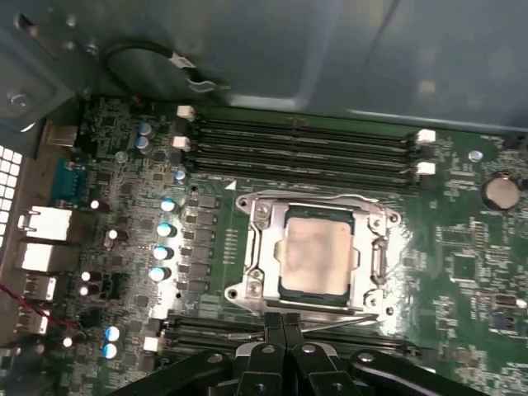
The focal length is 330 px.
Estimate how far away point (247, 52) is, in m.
0.165
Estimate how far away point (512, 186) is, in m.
0.202
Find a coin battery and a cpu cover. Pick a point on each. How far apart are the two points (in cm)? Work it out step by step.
Coin battery: pixel (502, 190), depth ≈ 20.1 cm
Cpu cover: pixel (261, 243), depth ≈ 19.6 cm
Difference across the image ≈ 15.3 cm
Depth difference = 20.1 − 19.6 = 0.5 cm
Straight-line distance = √(difference across the image² + depth difference²) = √(15.3² + 0.5²) = 15.3 cm
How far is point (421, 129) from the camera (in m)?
0.214
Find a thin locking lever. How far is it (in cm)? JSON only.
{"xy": [365, 318], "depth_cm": 19.1}
